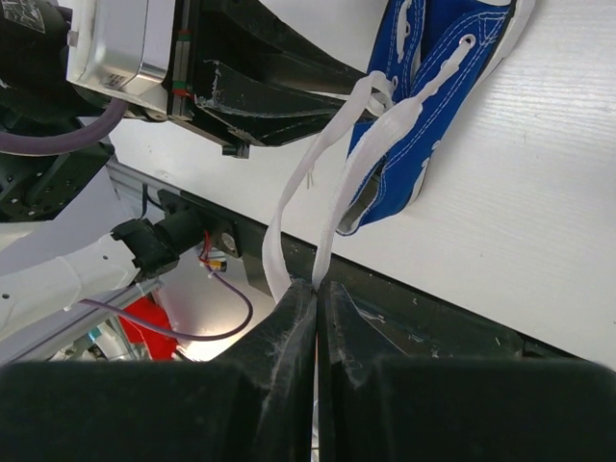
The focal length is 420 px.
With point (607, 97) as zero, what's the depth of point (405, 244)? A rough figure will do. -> 0.17 meters.
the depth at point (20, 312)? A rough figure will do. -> 0.44 meters.
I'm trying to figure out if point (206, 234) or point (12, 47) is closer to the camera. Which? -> Point (12, 47).
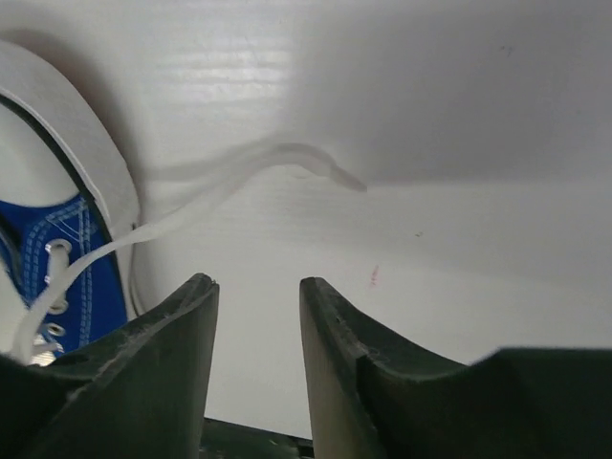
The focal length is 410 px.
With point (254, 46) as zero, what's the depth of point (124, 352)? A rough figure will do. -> -0.07 meters.
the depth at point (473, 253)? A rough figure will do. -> 0.19 meters.
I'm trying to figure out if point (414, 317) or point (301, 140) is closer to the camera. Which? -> Point (301, 140).
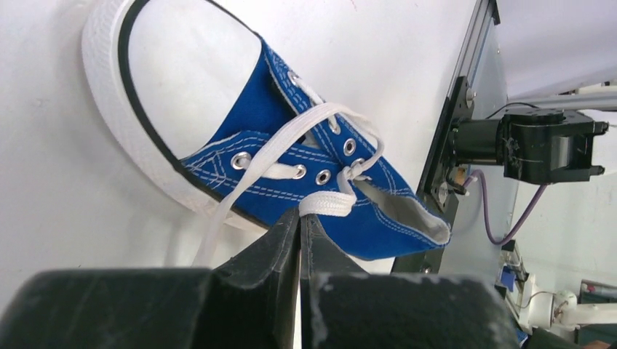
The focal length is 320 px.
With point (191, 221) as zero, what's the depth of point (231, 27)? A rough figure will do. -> -0.04 meters.
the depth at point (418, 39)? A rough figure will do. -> 0.35 meters.
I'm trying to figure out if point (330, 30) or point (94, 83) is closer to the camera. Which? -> Point (94, 83).
